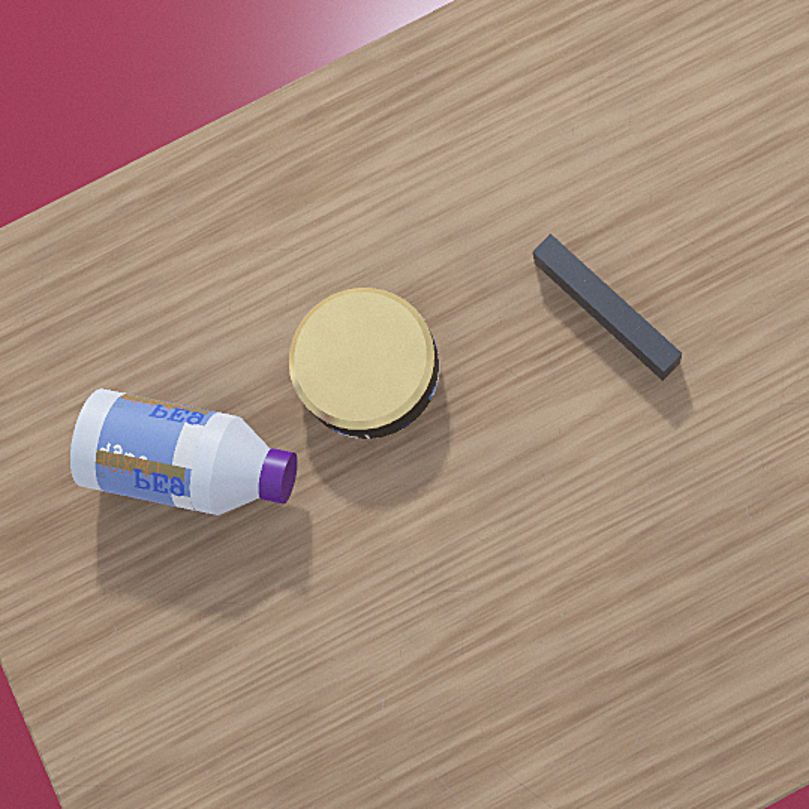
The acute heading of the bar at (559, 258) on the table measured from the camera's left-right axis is 45°.
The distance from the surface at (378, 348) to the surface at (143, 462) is 0.146 m.
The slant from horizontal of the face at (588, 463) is 0°.
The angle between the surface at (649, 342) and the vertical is 90°.
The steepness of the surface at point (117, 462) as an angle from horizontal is 29°.
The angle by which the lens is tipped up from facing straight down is 15°.
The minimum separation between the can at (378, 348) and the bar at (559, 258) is 0.076 m.
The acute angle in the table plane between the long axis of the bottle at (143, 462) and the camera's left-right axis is 13°.
